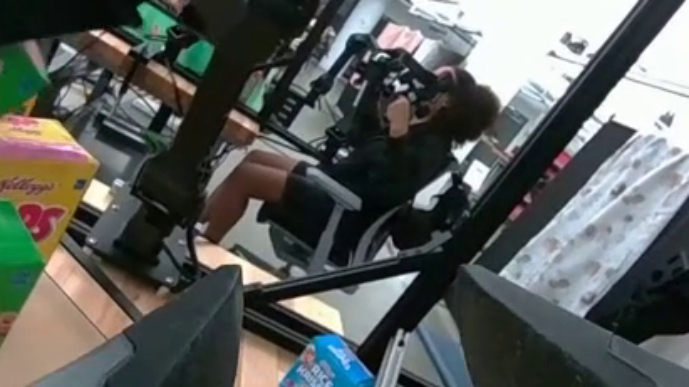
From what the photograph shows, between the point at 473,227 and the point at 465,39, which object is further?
the point at 465,39

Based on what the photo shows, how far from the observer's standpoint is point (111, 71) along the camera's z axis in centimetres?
159.5

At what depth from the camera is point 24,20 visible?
20.3cm

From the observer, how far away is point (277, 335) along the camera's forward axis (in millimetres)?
761

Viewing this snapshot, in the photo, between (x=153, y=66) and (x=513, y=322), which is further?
(x=153, y=66)

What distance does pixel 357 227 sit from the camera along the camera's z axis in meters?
2.04

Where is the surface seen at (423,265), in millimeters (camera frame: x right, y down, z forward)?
(105, 97, 743)

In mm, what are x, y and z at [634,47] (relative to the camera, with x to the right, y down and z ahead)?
(332, -167, 645)

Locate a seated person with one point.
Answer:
[396,143]

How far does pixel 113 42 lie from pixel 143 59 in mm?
98

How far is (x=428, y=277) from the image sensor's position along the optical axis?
2.453ft

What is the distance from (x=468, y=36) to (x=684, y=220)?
2857mm

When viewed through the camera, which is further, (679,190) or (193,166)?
(679,190)

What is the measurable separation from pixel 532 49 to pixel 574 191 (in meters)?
1.94

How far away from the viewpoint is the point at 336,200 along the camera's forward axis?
1.95 m

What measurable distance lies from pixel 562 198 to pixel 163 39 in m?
2.95

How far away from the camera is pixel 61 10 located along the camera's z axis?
209 mm

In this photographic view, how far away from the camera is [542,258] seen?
3738 mm
